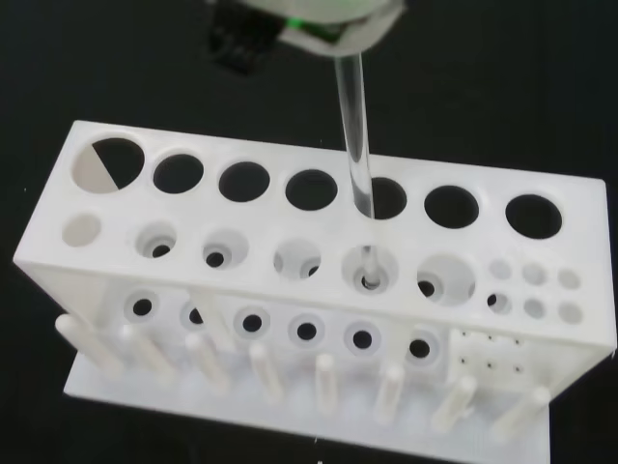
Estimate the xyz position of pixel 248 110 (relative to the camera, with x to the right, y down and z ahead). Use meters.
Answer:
(-0.041, -0.079, 0.380)

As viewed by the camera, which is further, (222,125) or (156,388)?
(222,125)

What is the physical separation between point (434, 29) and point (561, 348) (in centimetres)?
25.7

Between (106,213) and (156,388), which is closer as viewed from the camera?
(106,213)

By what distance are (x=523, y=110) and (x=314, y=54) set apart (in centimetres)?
14.1

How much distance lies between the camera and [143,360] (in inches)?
10.19

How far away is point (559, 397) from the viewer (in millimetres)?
286

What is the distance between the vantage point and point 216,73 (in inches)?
15.58

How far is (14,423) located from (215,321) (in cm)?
12.0

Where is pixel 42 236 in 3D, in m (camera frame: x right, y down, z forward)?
(-0.106, 0.001, 0.235)

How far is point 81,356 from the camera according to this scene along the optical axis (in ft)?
0.974

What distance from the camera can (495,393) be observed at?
0.898ft

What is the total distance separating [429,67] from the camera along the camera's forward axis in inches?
15.47

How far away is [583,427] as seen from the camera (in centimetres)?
27.9

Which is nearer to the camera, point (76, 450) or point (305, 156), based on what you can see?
point (305, 156)

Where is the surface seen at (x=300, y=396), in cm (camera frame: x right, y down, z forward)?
(-0.5, 7.9, 28.3)

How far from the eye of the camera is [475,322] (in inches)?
8.25

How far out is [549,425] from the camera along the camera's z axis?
11.02 inches

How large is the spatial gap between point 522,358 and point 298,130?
18.8 centimetres

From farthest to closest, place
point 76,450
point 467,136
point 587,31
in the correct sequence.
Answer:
1. point 587,31
2. point 467,136
3. point 76,450

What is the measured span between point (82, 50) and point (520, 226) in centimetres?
31.0

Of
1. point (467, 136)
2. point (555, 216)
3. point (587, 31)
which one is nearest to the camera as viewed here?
point (555, 216)

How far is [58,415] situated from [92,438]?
0.85 inches
